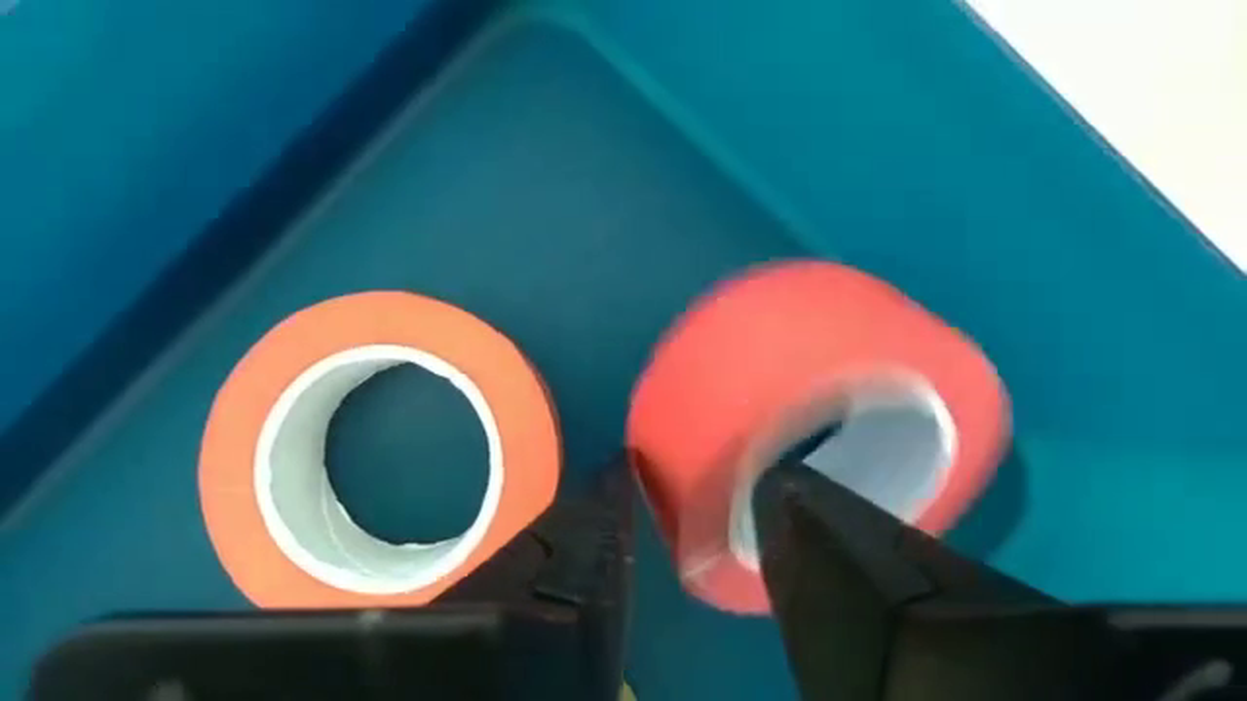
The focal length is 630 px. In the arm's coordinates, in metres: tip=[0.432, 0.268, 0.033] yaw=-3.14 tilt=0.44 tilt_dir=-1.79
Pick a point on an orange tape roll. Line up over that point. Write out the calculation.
Orange tape roll: pixel (380, 448)
Spot straight below the gripper: (687, 466)
Offset right in the picture: about -0.058 m
Offset up in the picture: about 0.002 m
Picture right, in the arm's axes = (cos(yaw), sin(yaw)) = (cos(-3.14), sin(-3.14)) = (-1.000, -0.002)
Picture up, in the arm's axes = (-sin(yaw), cos(yaw)) = (0.002, -1.000)
Move = offset right * picture right + offset up * picture up = -0.058 * (-1.000, -0.002) + 0.002 * (0.002, -1.000) = (0.058, -0.002) m
Goal = tip + move = (0.432, 0.268) + (0.058, -0.002) = (0.490, 0.266) m
Length of the move = sqrt(0.058^2 + (-0.002)^2) = 0.058 m
Lined up before the move (within 0.02 m)? 0.058 >= 0.02, so no
